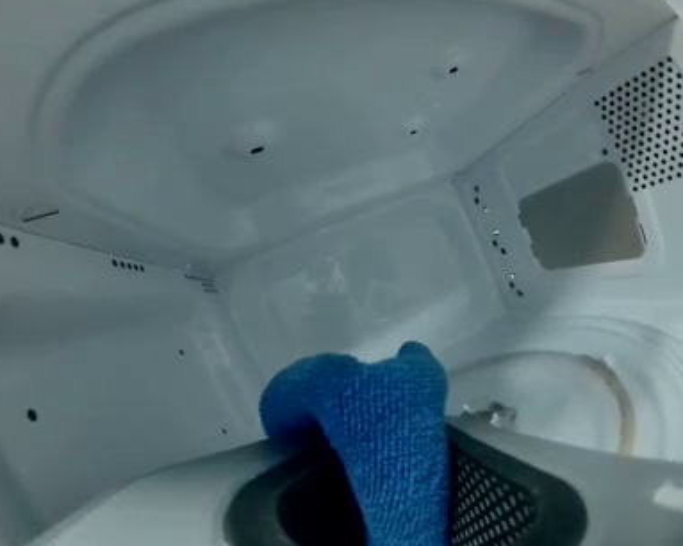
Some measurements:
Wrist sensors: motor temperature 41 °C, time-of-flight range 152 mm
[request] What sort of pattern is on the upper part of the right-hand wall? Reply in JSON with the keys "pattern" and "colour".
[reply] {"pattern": "grid of small round holes", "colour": "dark"}
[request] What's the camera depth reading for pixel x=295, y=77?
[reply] 4.2 inches
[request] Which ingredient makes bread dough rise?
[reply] Yeast
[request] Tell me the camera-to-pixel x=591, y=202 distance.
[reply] 5.5 inches
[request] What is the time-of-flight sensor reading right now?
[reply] 152 mm
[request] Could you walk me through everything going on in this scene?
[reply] The camera looks into the pale, boxy interior of what appears to be a microwave oven, with small holes in its walls and a greyish-brown panel on the right side. In the foreground, a dark-tipped gripper holds a bunched blue cloth. Part of a round, ringed area shows on the lower right, with a brownish mark along its curve.
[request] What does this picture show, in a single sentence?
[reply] A gripper is holding a blue cloth inside the pale interior of what looks like a microwave oven.
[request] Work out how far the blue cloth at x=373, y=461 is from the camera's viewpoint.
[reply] 2.3 inches
